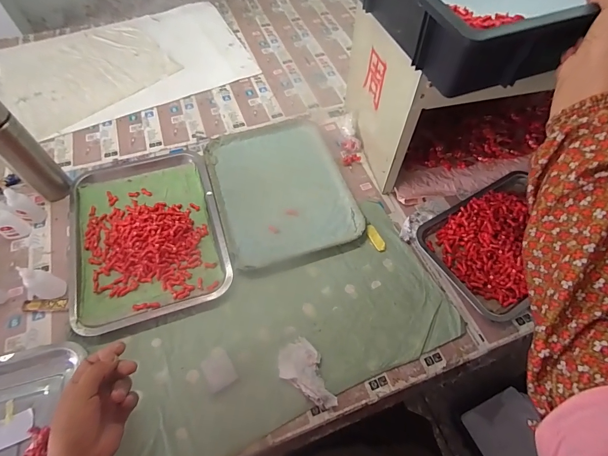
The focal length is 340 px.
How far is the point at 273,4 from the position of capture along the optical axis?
1.107 metres

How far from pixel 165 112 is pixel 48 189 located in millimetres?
314

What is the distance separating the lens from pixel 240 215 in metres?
0.671

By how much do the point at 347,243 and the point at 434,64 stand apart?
322 millimetres

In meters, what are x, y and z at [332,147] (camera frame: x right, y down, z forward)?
(0.066, -0.182, 0.769)

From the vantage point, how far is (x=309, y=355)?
1.722 ft

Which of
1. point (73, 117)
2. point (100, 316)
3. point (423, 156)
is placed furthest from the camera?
point (73, 117)

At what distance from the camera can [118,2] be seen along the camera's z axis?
199.2 cm

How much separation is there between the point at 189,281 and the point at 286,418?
278 millimetres

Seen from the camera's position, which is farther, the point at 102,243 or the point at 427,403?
the point at 427,403

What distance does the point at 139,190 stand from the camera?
708mm

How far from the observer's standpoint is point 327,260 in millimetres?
617

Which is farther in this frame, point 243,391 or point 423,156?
point 423,156

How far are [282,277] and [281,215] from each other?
13.9 cm

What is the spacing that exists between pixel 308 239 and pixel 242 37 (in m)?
0.719

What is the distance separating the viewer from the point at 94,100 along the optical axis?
866 millimetres

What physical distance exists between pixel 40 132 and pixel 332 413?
0.873 m

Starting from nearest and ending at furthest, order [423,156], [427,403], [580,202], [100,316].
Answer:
[580,202]
[100,316]
[423,156]
[427,403]

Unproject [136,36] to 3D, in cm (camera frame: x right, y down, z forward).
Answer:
(-49.2, -56.3, 100.6)

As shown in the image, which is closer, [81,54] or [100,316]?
[100,316]

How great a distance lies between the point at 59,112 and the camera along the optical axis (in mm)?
848

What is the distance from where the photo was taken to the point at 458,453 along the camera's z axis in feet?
3.432

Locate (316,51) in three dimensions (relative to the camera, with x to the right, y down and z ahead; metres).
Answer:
(0.037, -0.506, 0.979)
